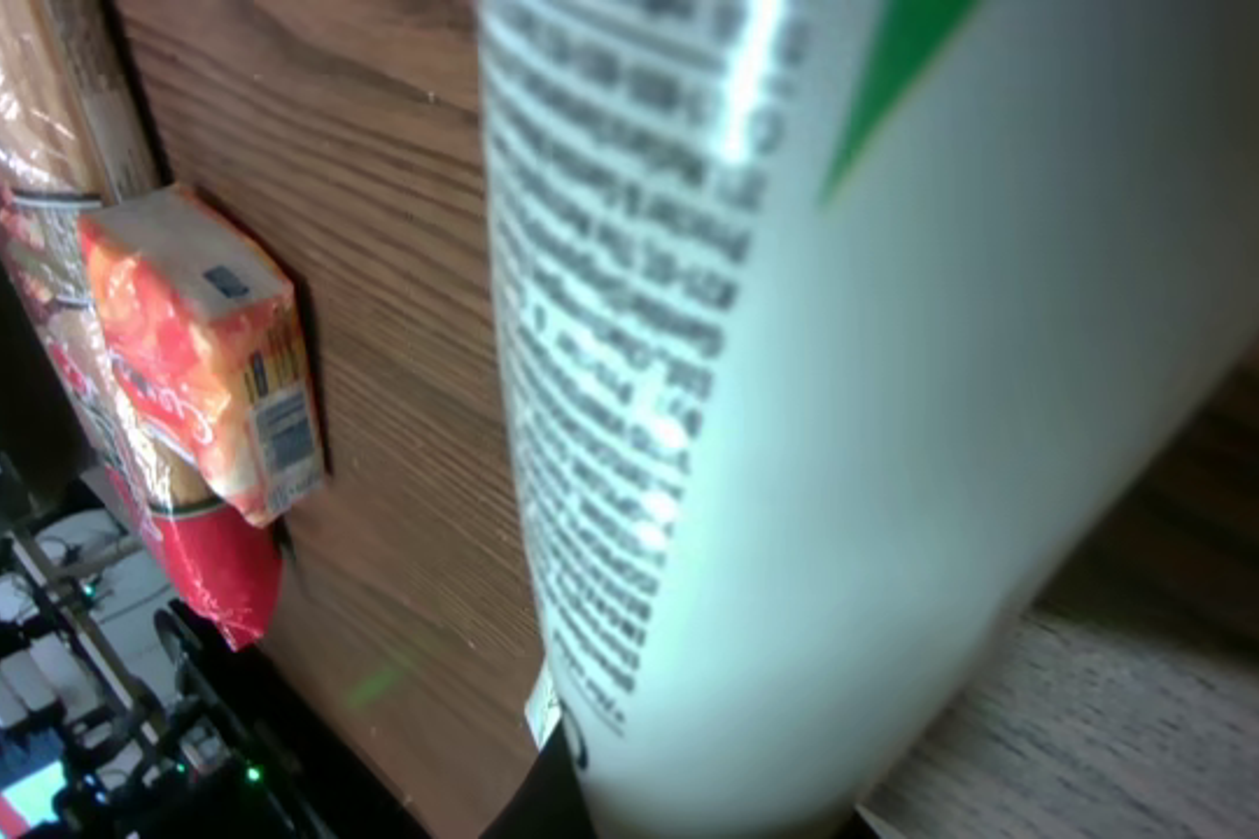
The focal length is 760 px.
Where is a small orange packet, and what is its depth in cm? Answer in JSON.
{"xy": [197, 311], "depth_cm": 16.2}
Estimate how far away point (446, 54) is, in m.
0.11
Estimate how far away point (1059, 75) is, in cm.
4.5
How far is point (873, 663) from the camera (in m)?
0.07
